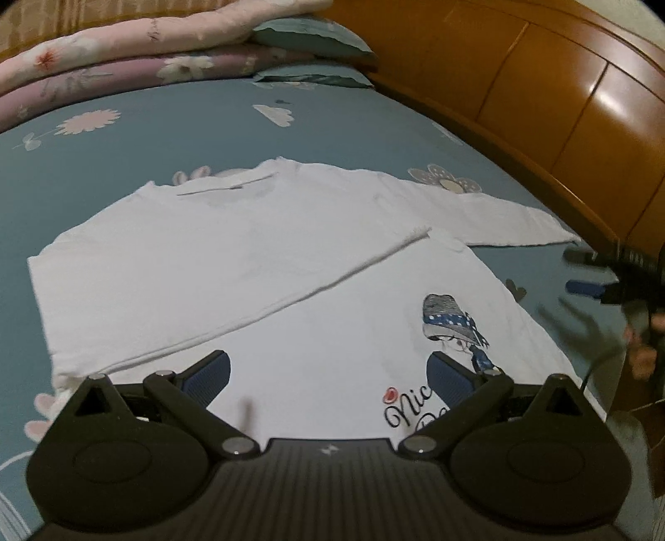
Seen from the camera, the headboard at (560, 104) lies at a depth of 51.5 centimeters.
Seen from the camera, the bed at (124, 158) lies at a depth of 35.4 centimeters.
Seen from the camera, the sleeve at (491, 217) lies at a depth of 46.6 centimeters.
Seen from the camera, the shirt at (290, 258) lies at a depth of 28.5 centimeters.
